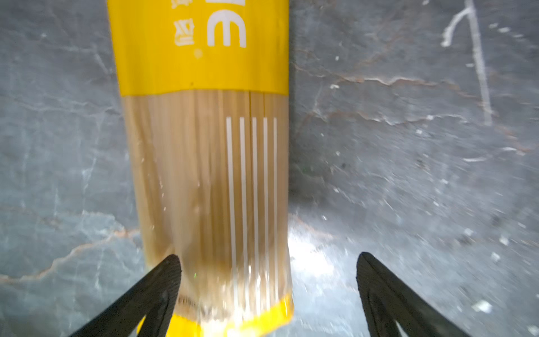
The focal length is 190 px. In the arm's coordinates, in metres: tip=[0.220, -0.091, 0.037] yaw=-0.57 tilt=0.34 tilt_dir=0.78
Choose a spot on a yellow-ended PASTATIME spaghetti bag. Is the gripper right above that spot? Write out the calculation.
Yellow-ended PASTATIME spaghetti bag: at (201, 54)
Going straight down, the gripper lands at: (269, 267)
Error right in the image ~ -0.027 m
Error up in the image ~ 0.092 m
Image right, in the arm's axes = (cos(yaw), sin(yaw)) = (cos(-0.57), sin(-0.57)) = (0.842, -0.540)
Image up, in the arm's axes = (-sin(yaw), cos(yaw)) = (0.540, 0.842)
Move = error right * image right + error up * image up = -0.027 * (0.842, -0.540) + 0.092 * (0.540, 0.842) = (0.027, 0.092) m
Goal = tip + move = (0.220, -0.091) + (0.027, 0.092) = (0.247, 0.001) m
Length of the move = sqrt(0.027**2 + 0.092**2) = 0.096 m
Lined up (within 0.02 m)? 0.096 >= 0.02, so no
